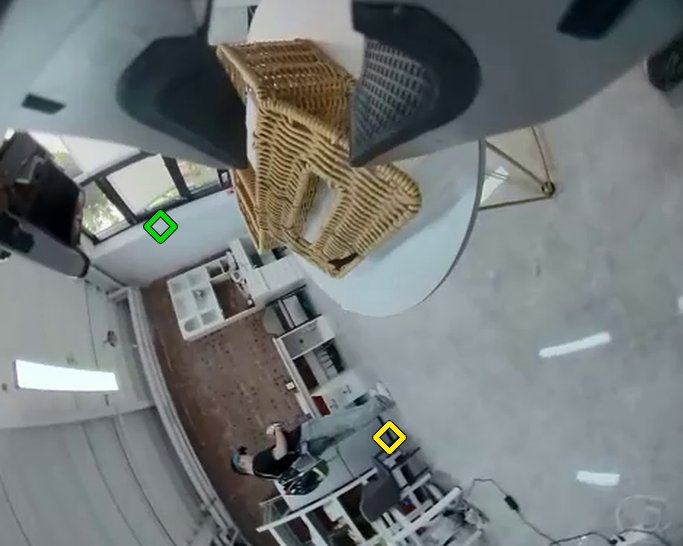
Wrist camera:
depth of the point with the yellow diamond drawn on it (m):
2.4
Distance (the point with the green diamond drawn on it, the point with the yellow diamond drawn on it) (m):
4.0
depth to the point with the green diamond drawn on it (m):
2.2
